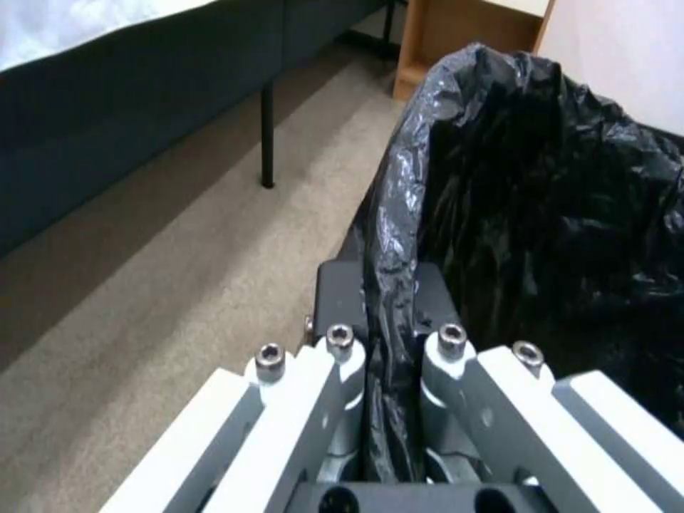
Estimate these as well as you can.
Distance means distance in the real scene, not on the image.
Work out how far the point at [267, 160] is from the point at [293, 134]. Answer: Close to 217 mm.
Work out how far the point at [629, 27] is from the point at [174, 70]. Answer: Close to 1493 mm.
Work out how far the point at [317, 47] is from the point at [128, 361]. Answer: Close to 592 mm.
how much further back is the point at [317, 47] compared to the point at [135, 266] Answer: Estimated 201 mm.
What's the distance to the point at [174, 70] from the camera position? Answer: Looks like 397 mm.
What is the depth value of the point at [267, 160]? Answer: Depth: 742 mm.
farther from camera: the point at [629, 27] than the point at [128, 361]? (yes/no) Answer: Yes.
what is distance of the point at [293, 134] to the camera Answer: That's 936 mm.
